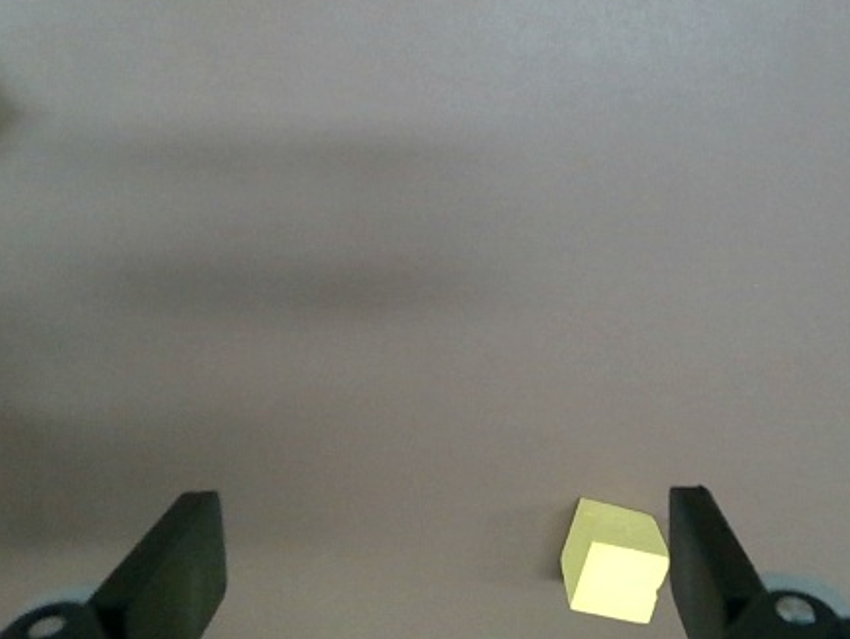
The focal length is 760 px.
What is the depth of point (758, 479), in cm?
61.0
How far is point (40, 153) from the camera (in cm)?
53.6
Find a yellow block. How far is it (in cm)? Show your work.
Location: (613, 549)
Edges: (601, 614), (627, 510)
Size in the image = sqrt((627 - 601)^2 + (614 - 510)^2) = 107 px
Physical size ≈ 7.9 cm
Depth = focal length * physical size / size in the image = 760 * 7.9 / 107 = 56.1 cm
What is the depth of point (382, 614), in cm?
62.3
